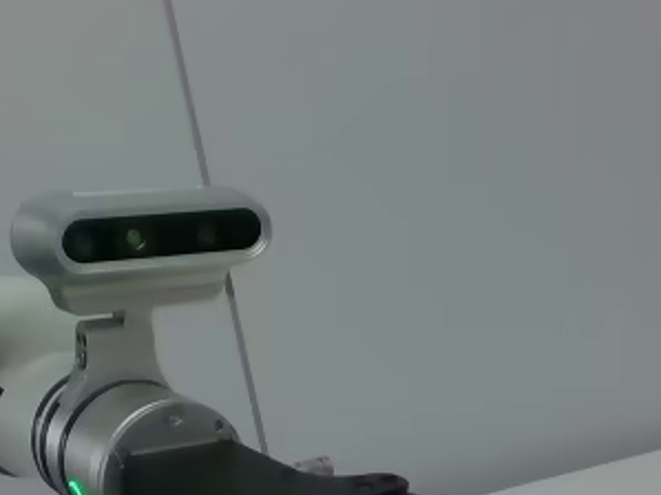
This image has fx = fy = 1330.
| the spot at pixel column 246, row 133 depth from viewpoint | 85 cm |
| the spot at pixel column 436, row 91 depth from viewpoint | 87 cm |
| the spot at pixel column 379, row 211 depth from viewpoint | 87 cm |
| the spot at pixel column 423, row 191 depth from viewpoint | 87 cm |
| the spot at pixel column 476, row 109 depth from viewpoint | 88 cm |
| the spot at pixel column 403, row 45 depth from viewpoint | 86 cm |
